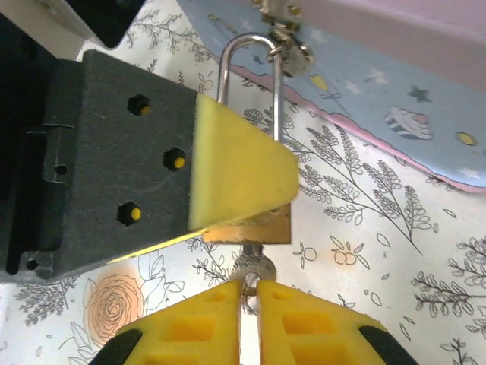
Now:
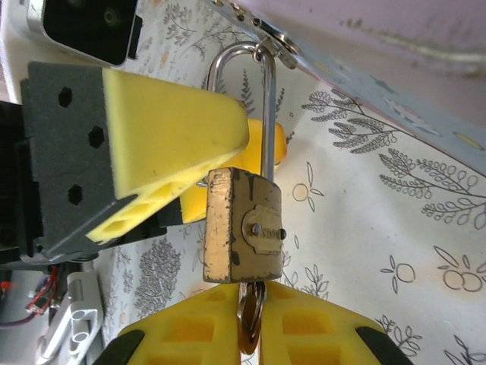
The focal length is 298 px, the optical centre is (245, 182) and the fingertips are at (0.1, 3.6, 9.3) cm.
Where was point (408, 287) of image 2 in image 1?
[311, 264]
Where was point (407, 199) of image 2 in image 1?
[315, 202]
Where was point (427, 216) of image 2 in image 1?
[327, 215]
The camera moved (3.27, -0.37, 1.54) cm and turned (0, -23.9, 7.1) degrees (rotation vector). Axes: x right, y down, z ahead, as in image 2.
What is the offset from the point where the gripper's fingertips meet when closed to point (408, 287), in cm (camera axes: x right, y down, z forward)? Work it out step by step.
Same point in image 1: (311, 264)
Lens distortion: small
Corrected for the turn = (311, 264) rotated by (0, 23.9, -7.1) degrees = (477, 263)
Parallax in x = 477 - 408 = 69 px
Pixels from centre = 477 - 245 = 232 px
Depth = (focal length * move right - pixels from centre * move ahead) / parallax = (298 * 3.27 - 232 * 1.54) / 69 = (974.46 - 357.28) / 69 = 617.18 / 69 = 8.9 cm
Right of the camera = (x - centre x) * depth / focal length = (408 - 245) * 8.9 / 298 = 4.9 cm
Down from the camera = (y - centre y) * depth / focal length = (287 - 182) * 8.9 / 298 = 3.1 cm
Offset = (right, down, depth) - fingertips = (4.9, 3.1, 8.9) - (0.1, 3.6, 9.3) = (4.8, -0.5, -0.4) cm
If I closed now, would that point be between the fingertips? maybe
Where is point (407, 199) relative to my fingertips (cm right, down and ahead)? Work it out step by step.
Same point in image 1: (315, 202)
Lens distortion: small
Corrected for the turn = (315, 202) rotated by (0, 23.9, -7.1) degrees = (473, 187)
Parallax in x = 473 - 407 = 66 px
Pixels from centre = 473 - 245 = 228 px
Depth = (focal length * move right - pixels from centre * move ahead) / parallax = (298 * 3.27 - 228 * 1.54) / 66 = (974.46 - 351.12) / 66 = 623.34 / 66 = 9.4 cm
Right of the camera = (x - centre x) * depth / focal length = (407 - 245) * 9.4 / 298 = 5.1 cm
Down from the camera = (y - centre y) * depth / focal length = (199 - 182) * 9.4 / 298 = 0.5 cm
Offset = (right, down, depth) - fingertips = (5.1, 0.5, 9.4) - (0.1, 3.6, 9.3) = (5.0, -3.1, 0.1) cm
If I closed now, would that point be between the fingertips? no
